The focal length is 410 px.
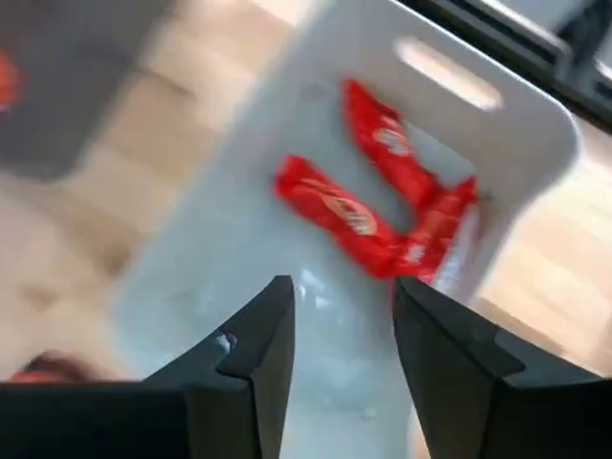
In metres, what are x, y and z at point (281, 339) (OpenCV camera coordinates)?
(-0.004, 0.020, 0.075)

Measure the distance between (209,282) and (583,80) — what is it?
25.4 centimetres

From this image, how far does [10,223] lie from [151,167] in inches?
3.42

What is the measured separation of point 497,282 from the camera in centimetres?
25.4

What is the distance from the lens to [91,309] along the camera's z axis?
24.1 centimetres

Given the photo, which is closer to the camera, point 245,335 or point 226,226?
point 245,335

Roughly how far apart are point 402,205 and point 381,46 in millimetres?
90

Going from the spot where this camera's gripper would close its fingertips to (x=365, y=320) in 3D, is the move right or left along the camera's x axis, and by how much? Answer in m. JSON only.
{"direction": "right", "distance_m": 0.022}

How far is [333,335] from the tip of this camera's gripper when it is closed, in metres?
0.141

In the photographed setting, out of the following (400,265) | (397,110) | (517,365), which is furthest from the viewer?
(397,110)

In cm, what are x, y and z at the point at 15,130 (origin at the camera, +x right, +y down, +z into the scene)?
(-17.6, -6.0, 25.2)

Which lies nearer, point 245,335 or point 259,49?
point 245,335

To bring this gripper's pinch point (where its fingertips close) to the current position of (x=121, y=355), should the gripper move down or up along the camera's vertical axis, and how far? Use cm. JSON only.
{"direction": "down", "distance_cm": 5.4}

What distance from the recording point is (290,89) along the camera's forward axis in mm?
215

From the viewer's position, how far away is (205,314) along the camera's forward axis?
0.243 meters

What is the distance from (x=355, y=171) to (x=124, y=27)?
17.2cm

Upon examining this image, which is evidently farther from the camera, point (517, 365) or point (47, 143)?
point (47, 143)

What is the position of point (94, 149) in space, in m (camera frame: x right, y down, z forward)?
(-0.128, -0.048, 0.253)

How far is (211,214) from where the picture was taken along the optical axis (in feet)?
0.823

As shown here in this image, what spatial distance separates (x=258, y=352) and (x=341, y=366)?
0.188 metres

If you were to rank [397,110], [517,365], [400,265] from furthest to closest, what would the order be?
[397,110] > [400,265] > [517,365]

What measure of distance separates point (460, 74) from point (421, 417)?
0.586 ft

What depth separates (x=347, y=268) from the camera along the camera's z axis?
24.8 cm

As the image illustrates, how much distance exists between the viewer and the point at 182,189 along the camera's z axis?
0.831ft

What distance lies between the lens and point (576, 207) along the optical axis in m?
0.262

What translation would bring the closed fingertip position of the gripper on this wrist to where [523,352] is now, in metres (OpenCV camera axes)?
(0.023, 0.002, -0.043)

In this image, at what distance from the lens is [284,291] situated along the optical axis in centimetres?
9.3
